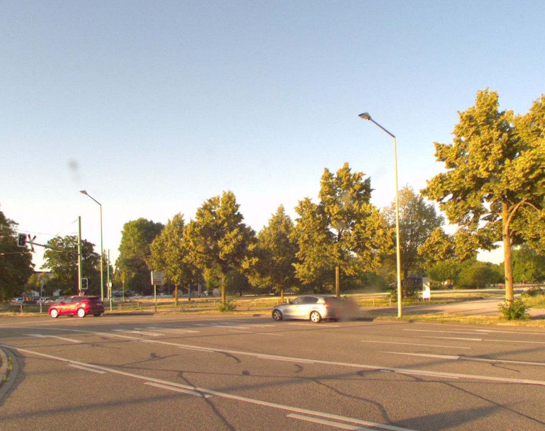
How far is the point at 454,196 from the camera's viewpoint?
22290 mm

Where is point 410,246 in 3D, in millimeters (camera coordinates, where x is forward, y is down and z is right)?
(30252, 2254, 9433)

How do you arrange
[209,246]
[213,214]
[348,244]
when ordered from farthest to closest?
[213,214]
[209,246]
[348,244]

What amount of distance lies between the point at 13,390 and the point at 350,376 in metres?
5.66

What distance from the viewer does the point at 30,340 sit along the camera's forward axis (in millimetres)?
13891

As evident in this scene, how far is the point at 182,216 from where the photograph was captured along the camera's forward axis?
46.2m

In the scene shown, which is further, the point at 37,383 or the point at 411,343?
the point at 411,343

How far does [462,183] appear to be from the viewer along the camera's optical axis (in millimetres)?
20493

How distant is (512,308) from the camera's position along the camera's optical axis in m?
19.4

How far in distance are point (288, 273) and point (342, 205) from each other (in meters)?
12.6

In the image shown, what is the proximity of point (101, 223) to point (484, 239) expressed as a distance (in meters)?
29.8

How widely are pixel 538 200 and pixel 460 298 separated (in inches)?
700

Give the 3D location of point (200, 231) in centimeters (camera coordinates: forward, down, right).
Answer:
(3159, 125, -544)

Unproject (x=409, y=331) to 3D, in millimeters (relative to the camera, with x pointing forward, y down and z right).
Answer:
(15844, 4307, 5077)

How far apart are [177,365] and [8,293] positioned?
192ft

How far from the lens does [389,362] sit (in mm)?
8864

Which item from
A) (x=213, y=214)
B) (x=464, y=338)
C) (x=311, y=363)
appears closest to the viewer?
(x=311, y=363)

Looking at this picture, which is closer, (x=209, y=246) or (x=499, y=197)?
(x=499, y=197)

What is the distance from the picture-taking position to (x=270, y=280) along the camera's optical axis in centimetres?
3898

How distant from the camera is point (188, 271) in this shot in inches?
1786

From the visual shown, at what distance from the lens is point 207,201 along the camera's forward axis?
34.7 metres

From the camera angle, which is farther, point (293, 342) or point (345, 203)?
point (345, 203)

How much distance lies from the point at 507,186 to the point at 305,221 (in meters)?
10.6
